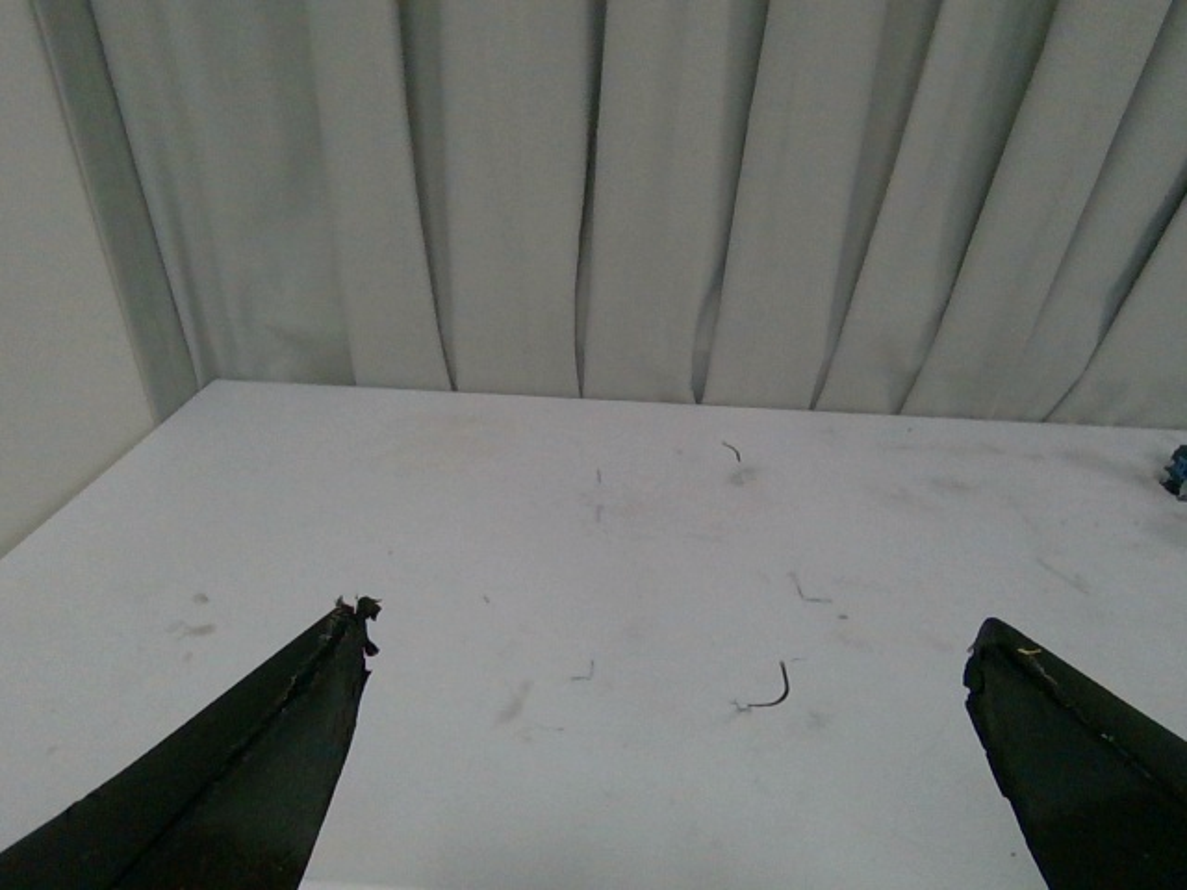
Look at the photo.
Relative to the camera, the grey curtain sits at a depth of 59 cm.
